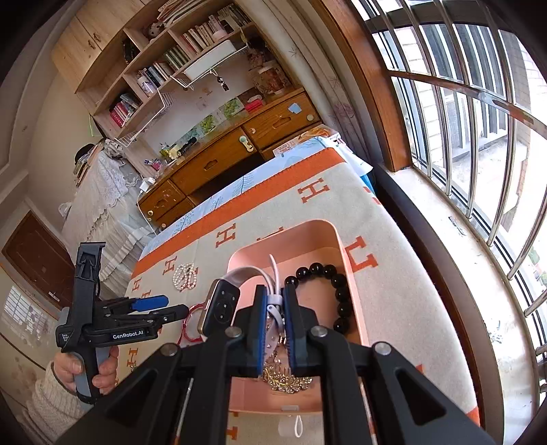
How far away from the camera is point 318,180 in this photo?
0.333m

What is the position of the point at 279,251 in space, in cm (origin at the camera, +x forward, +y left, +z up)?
(24.5, -0.7, -1.8)

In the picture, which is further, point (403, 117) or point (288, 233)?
point (403, 117)

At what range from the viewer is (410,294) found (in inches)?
5.94

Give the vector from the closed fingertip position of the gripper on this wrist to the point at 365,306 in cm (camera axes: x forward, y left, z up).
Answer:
(4.0, -8.2, -2.7)

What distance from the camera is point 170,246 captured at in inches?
19.64

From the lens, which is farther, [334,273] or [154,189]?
[154,189]

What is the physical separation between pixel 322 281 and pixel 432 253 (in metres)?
0.607

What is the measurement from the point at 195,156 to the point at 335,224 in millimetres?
937

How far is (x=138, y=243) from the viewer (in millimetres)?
1204

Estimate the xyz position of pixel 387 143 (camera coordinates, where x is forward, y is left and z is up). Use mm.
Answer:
(653, -430, 348)

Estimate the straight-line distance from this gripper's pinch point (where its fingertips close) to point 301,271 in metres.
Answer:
0.092

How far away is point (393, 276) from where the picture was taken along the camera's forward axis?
0.560ft

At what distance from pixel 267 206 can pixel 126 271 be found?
159.8cm

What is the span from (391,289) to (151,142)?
1766 millimetres

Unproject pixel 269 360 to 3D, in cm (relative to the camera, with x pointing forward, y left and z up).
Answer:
(17.5, 0.4, -11.9)

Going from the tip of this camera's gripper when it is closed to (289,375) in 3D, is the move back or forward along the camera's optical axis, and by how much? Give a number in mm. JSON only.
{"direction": "forward", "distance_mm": 23}

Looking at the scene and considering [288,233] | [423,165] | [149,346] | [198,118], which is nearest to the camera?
[288,233]

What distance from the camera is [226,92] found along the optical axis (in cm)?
115.2

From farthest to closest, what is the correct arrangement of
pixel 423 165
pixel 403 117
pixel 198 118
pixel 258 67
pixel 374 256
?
pixel 198 118 → pixel 258 67 → pixel 423 165 → pixel 403 117 → pixel 374 256

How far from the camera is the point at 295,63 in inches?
25.60

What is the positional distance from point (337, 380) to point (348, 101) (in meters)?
0.972

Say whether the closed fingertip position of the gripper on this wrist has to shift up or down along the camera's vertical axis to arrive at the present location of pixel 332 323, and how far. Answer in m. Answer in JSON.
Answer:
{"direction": "down", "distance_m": 0.043}

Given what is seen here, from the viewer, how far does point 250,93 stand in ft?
3.817

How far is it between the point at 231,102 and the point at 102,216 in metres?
1.244

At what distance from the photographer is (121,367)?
0.958ft

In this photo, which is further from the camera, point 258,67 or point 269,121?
point 258,67
